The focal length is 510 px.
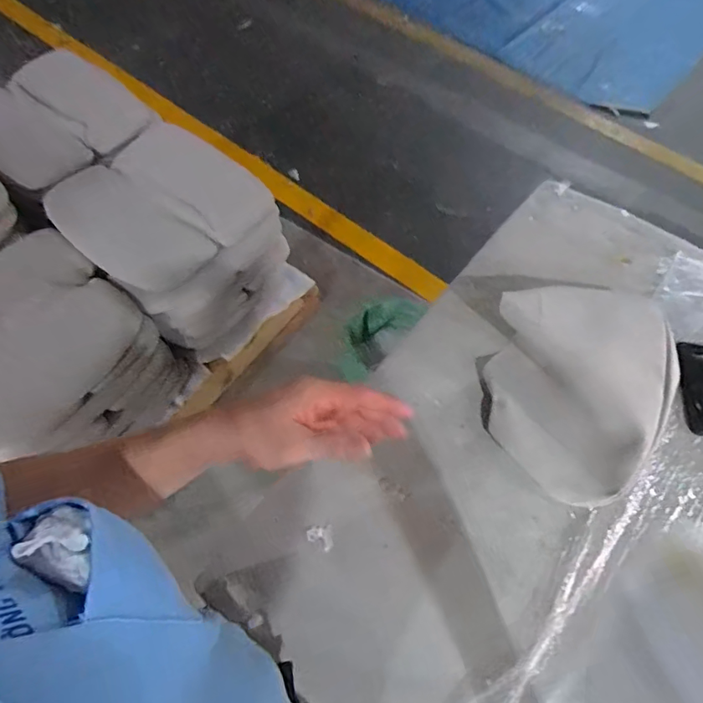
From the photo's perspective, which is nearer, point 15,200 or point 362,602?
point 362,602

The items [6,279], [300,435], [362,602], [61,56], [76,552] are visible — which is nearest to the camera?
[76,552]

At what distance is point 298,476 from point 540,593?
1.152ft

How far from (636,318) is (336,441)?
1.966ft

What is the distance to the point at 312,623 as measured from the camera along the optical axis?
0.64 metres

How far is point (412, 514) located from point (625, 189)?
183.5 centimetres

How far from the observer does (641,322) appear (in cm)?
77.7

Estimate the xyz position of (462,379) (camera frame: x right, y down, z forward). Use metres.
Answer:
(0.176, 0.045, 0.804)

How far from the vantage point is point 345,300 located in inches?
81.37

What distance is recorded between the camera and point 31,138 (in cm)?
146.3

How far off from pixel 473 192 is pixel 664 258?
1271mm

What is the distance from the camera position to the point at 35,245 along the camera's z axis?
1.19 meters

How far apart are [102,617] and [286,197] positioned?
1842mm

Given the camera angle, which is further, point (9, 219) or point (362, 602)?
point (9, 219)

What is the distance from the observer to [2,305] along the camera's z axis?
116.6 cm

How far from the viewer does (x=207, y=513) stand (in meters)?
0.67

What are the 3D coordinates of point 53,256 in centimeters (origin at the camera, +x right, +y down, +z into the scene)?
(-69.8, -22.3, 118.7)

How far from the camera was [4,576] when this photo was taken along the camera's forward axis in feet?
0.85

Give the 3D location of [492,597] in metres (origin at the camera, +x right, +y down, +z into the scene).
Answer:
(0.184, 0.320, 0.660)

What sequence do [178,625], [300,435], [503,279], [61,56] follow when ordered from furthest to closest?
1. [61,56]
2. [503,279]
3. [300,435]
4. [178,625]

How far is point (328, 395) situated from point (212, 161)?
113.6cm

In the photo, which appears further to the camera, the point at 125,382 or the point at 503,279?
the point at 125,382

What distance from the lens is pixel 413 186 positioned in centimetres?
221.1
